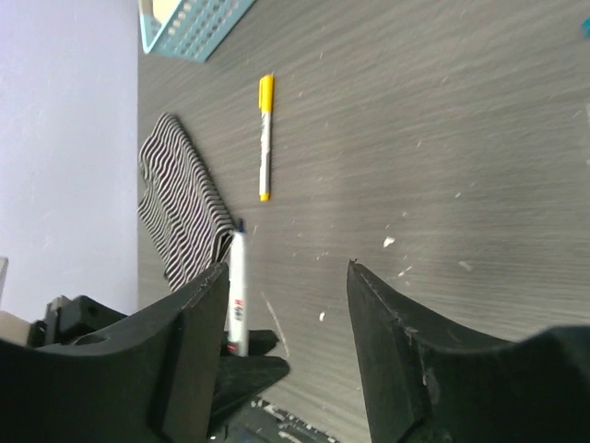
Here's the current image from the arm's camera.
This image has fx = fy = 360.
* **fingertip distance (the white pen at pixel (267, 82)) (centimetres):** 31.3
